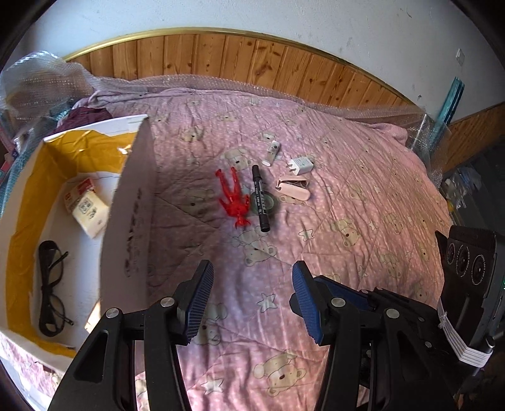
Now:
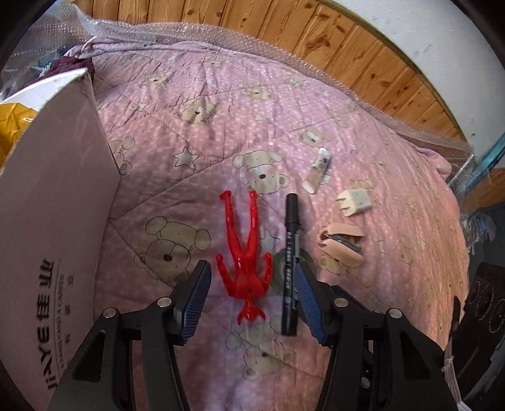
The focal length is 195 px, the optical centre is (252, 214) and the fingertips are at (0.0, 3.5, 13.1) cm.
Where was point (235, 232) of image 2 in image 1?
[226, 186]
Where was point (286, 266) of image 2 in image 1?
[256, 196]
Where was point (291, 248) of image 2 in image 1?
[257, 188]
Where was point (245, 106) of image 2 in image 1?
[220, 127]
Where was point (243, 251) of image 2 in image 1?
[232, 193]
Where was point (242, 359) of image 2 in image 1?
[242, 252]
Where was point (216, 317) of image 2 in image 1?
[223, 229]
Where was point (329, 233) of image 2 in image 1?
[280, 180]
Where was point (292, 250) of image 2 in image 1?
[258, 188]
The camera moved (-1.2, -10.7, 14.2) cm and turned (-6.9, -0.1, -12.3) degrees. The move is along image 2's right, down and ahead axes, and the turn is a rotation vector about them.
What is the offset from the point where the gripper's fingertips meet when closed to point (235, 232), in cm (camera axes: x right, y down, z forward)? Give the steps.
In image 1: (226, 186)
Lens distortion: small
With the camera's turn undone = (226, 186) rotated by (6.9, 0.1, 12.3) degrees = (235, 157)
Disparity in y = 157 - 232 = -75 px
Pixels from centre = 157 - 214 = -57 px
Depth = (focal length * move down - pixels from centre * move ahead) / disparity = (195 * (-10.7) - (-57) * 14.2) / (-75) = (-2086.5 - (-809.4)) / (-75) = -1277.1 / (-75) = 17.0 cm
Right of the camera = (x - centre x) * depth / focal length = (235 - 252) * 17.0 / 195 = -1.5 cm
Down from the camera = (y - centre y) * depth / focal length = (232 - 214) * 17.0 / 195 = 1.6 cm
Offset = (right, down, depth) - fingertips = (-1.5, 1.6, 17.0) - (0.0, 3.5, 13.1) = (-1.5, -1.9, 3.9) cm
If I closed now, would that point be between the fingertips? no
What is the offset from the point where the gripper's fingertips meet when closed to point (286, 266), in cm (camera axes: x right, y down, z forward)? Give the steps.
In image 1: (256, 196)
Lens distortion: small
With the camera's turn undone = (256, 196) rotated by (6.9, 0.1, 12.3) degrees = (263, 173)
Disparity in y = 173 - 266 = -93 px
Pixels from centre = 173 - 214 = -41 px
Depth = (focal length * move down - pixels from centre * move ahead) / disparity = (195 * (-10.7) - (-41) * 14.2) / (-93) = (-2086.5 - (-582.2)) / (-93) = -1504.3 / (-93) = 16.2 cm
Right of the camera ≈ 3.0 cm
Down from the camera ≈ 4.5 cm
Offset = (right, down, depth) - fingertips = (3.0, 4.5, 16.2) - (0.0, 3.5, 13.1) = (3.0, 1.0, 3.1) cm
If I closed now, would that point be between the fingertips? no
